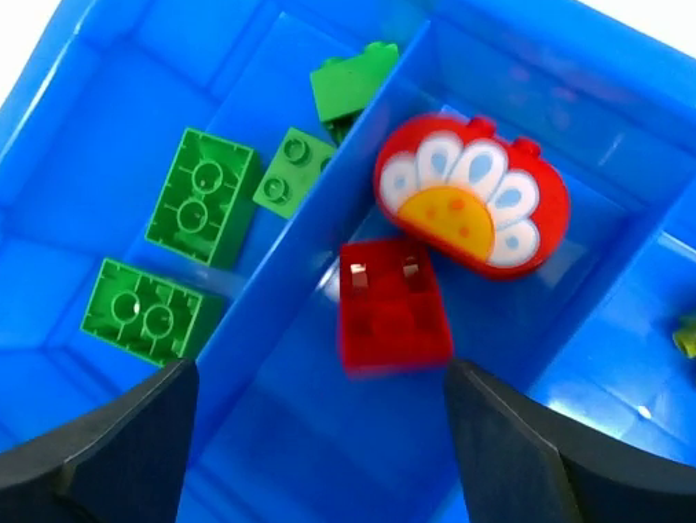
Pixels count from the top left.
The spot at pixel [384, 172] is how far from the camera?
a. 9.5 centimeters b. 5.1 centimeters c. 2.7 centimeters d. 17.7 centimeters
d
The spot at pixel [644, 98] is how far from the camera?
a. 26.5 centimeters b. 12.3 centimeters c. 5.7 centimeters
b
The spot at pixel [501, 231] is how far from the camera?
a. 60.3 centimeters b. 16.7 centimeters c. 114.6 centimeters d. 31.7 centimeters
b
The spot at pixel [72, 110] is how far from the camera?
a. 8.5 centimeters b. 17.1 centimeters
b
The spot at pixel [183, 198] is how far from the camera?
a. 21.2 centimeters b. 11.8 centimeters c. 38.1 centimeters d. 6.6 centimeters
a
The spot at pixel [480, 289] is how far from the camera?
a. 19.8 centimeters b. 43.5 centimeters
a
